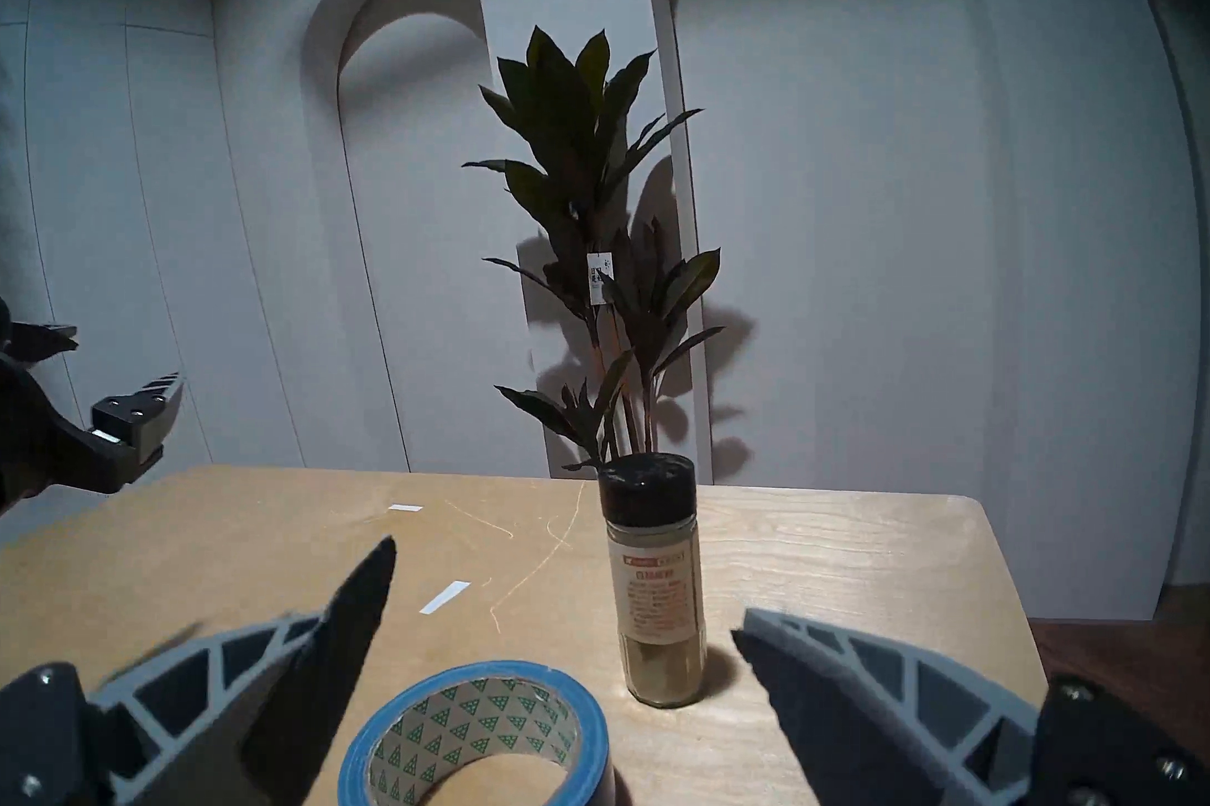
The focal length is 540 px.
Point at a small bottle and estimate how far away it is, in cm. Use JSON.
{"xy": [648, 490], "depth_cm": 21.7}
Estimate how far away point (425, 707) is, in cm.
21.7
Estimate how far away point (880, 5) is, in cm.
112.2
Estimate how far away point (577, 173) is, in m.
1.213
